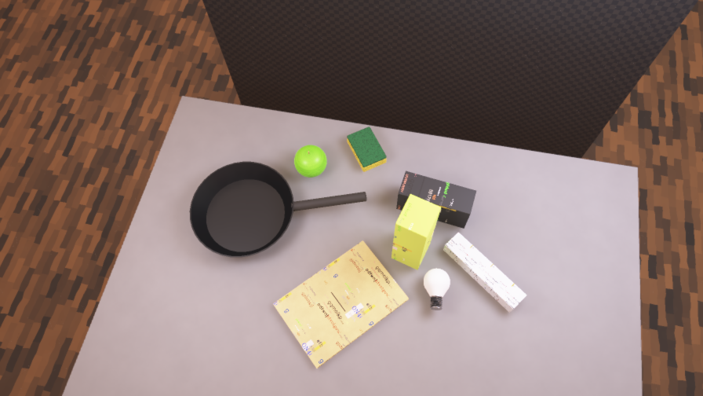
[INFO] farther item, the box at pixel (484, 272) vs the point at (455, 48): the point at (455, 48)
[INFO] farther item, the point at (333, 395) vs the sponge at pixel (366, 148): the sponge at pixel (366, 148)
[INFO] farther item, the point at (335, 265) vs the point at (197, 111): the point at (197, 111)
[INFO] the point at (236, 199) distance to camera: 1.3 m
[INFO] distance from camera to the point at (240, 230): 1.2 m
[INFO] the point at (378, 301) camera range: 1.2 m
